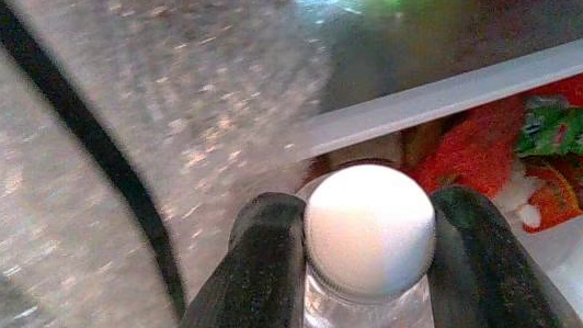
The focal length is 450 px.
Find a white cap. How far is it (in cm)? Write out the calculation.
Position in the image: (369, 217)
Opposite edges: (369, 165), (369, 296)
Apparent span = 296 − 165 = 131 px
True span ≈ 2.7 cm
Depth = focal length × true span ÷ apparent span = 450 × 2.7 ÷ 131 = 9.3 cm
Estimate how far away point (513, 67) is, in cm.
37.0
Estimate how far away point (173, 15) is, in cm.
16.4
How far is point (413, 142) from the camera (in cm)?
48.1
